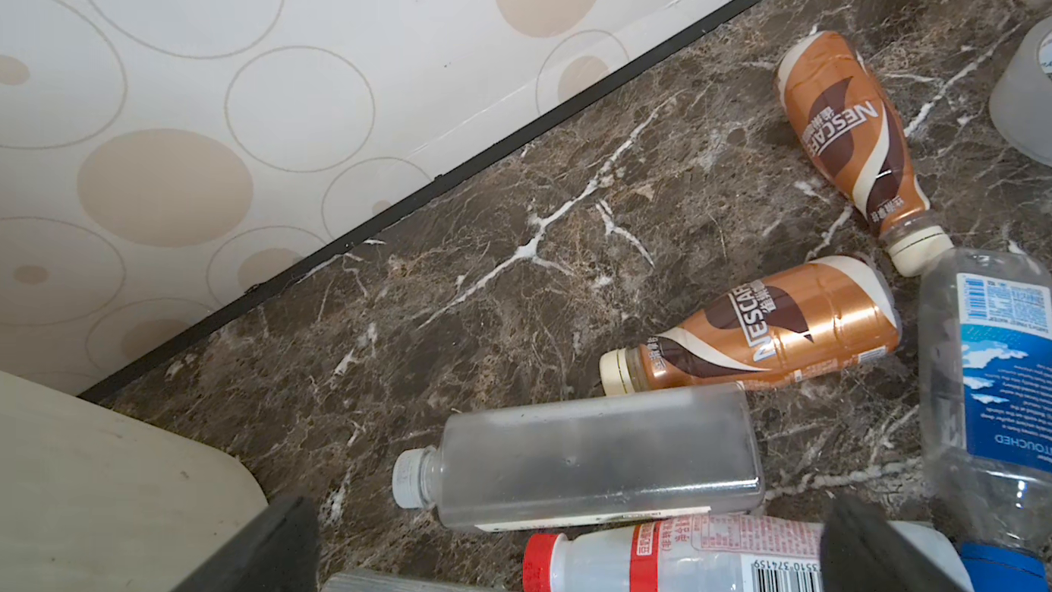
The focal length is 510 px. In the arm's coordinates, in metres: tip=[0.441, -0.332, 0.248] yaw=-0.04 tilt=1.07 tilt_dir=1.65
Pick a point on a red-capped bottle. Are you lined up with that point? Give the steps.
Red-capped bottle: pixel (698, 584)
Going straight down, the gripper lands at: (646, 573)
Offset right in the image ≈ 0.024 m
Offset up in the image ≈ -0.005 m
Image right, in the arm's axes = (cos(yaw), sin(yaw)) = (cos(-0.04), sin(-0.04)) = (0.999, -0.040)
Image up, in the arm's axes = (-sin(yaw), cos(yaw)) = (0.040, 0.999)
Move = offset right · image right + offset up · image up = 0.024 · (0.999, -0.040) + (-0.005) · (0.040, 0.999) = (0.024, -0.006) m
Goal = tip + move = (0.441, -0.332) + (0.024, -0.006) = (0.465, -0.338) m
Distance to move = √(0.024² + (-0.006)²) = 0.025 m
Lined up (within 0.02 m)? 0.025 ≥ 0.02, so no
